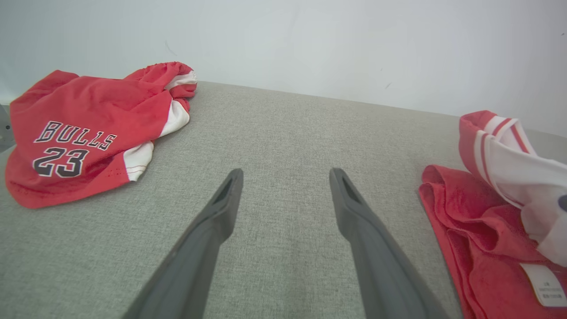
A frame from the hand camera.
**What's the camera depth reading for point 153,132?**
22.6 centimeters

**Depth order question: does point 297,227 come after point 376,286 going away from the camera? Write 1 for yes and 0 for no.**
1

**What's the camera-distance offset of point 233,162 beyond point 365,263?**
15.6 centimeters

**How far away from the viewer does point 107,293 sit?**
13.5 centimeters

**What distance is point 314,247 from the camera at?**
16.7 centimeters

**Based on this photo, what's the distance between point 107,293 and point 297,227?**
13.9 centimeters

